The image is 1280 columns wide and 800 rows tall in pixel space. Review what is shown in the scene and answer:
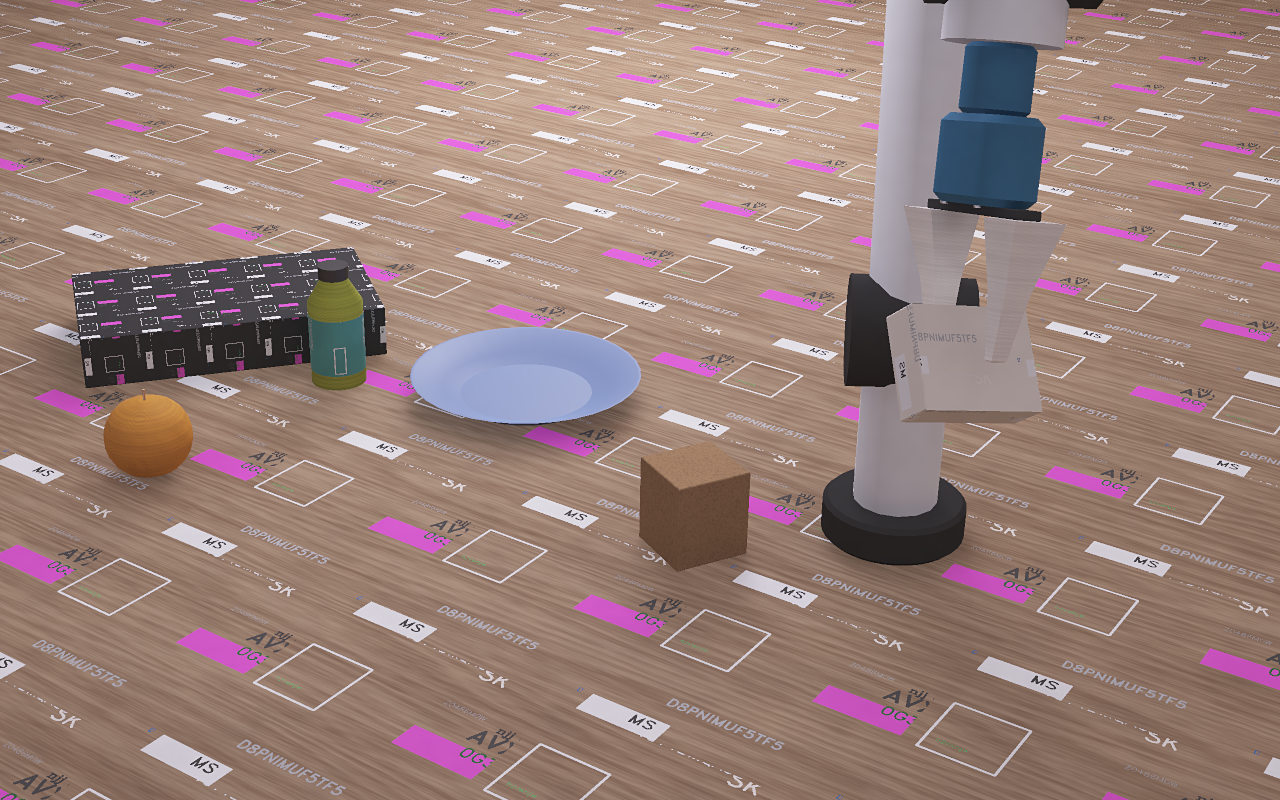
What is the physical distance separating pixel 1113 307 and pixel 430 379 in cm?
79.1

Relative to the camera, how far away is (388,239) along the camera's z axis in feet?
7.195

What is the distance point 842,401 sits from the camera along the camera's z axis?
1.803 m

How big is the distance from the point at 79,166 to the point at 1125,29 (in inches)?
72.61

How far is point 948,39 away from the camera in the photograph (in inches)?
42.26

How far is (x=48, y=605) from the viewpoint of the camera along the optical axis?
1435mm

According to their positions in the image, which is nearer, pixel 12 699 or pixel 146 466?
pixel 12 699

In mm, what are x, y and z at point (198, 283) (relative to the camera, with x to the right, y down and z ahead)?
(-470, -124, 1913)

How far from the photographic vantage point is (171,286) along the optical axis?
6.246 feet

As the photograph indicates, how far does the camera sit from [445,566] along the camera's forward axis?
150.1cm

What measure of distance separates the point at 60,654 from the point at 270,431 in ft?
1.292

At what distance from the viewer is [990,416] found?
109.7 cm

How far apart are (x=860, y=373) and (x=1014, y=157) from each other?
42.9 cm

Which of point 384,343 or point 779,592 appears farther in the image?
point 384,343

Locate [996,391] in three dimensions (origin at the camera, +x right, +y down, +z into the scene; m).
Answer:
(0.216, -0.005, 1.089)

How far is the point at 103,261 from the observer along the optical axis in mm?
2110
